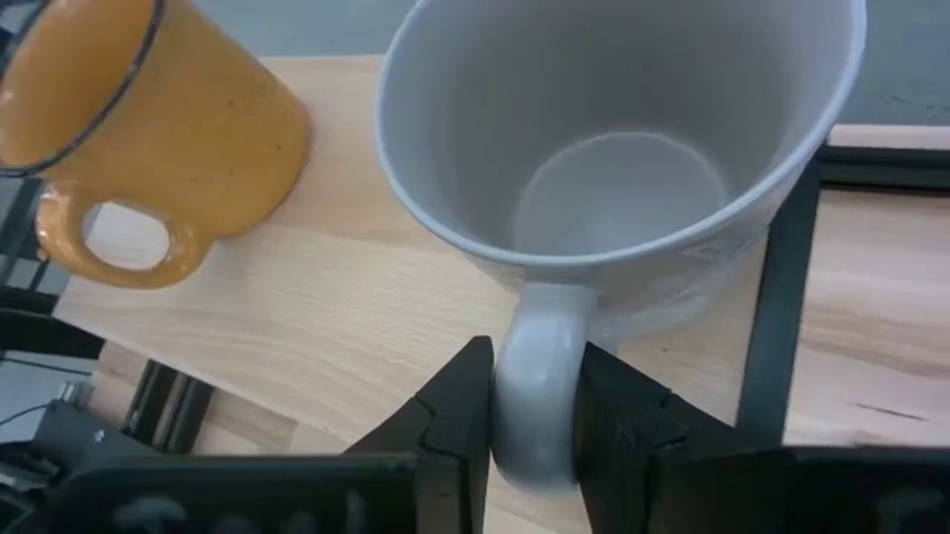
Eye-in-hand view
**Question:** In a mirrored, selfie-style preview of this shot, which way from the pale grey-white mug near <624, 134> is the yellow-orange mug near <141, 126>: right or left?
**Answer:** Right

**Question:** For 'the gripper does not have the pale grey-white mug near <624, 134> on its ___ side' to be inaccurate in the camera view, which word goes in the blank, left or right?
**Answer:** Right

